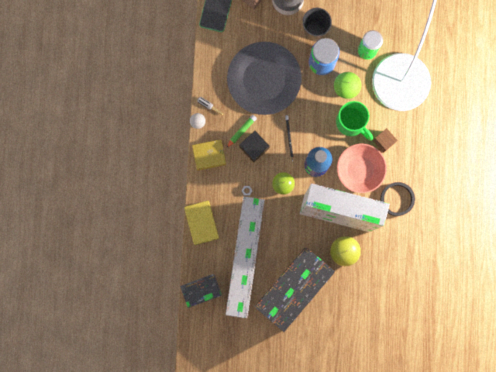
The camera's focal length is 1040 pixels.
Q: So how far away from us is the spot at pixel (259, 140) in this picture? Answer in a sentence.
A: The depth is 2.80 m.
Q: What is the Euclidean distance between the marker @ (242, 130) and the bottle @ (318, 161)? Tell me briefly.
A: Looks like 0.28 m.
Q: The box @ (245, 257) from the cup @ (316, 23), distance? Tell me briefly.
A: Straight line: 0.71 m.
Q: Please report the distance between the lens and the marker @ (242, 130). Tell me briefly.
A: About 2.85 m from the camera.
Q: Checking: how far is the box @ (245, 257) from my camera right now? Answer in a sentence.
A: The depth is 2.64 m.
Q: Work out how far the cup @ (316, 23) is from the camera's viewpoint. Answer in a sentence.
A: The cup @ (316, 23) sits about 2.89 m away.
